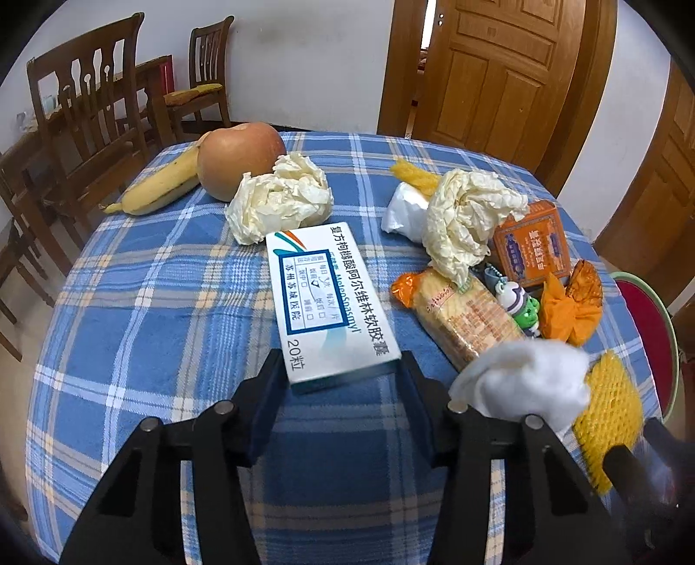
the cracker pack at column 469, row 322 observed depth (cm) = 12
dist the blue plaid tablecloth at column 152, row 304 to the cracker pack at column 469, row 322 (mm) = 184
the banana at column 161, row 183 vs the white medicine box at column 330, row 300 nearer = white medicine box
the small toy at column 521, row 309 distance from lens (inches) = 5
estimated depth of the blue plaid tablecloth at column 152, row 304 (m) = 0.14
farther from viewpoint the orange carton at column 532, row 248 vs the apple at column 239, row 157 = apple
